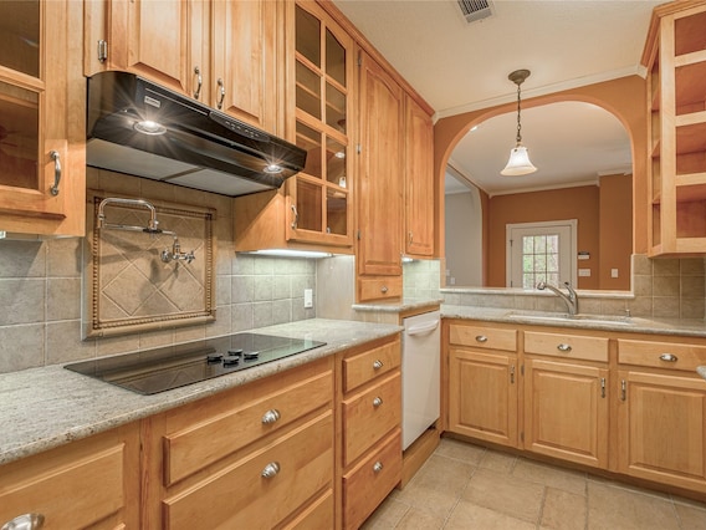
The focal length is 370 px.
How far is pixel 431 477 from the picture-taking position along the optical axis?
2172 millimetres

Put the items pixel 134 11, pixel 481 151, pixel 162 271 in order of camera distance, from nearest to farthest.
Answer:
pixel 134 11 < pixel 162 271 < pixel 481 151

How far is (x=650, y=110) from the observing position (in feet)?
7.72

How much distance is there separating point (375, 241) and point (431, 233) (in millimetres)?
989

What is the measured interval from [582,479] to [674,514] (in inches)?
16.2

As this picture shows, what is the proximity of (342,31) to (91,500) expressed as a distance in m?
2.25

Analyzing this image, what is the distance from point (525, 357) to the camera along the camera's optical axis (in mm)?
2316

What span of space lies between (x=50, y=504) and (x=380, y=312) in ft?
5.02

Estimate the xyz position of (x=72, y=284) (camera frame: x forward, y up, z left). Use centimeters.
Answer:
(124, -6, 94)

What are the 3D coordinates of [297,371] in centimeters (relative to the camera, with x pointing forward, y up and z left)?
(132, -38, 20)

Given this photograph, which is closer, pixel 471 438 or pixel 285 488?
pixel 285 488

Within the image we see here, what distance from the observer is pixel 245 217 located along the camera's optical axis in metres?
1.74

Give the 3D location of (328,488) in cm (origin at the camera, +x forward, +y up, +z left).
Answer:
(146, -89, 10)

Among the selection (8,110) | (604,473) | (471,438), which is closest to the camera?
(8,110)

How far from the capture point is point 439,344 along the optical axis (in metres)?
2.52

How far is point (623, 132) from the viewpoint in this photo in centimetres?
370

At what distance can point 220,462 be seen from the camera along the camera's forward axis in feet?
3.43

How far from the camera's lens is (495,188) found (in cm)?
611

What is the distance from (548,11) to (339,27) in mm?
1104

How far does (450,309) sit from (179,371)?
2.17 meters

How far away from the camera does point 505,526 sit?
5.75ft

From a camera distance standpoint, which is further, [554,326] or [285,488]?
[554,326]

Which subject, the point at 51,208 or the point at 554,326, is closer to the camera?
the point at 51,208
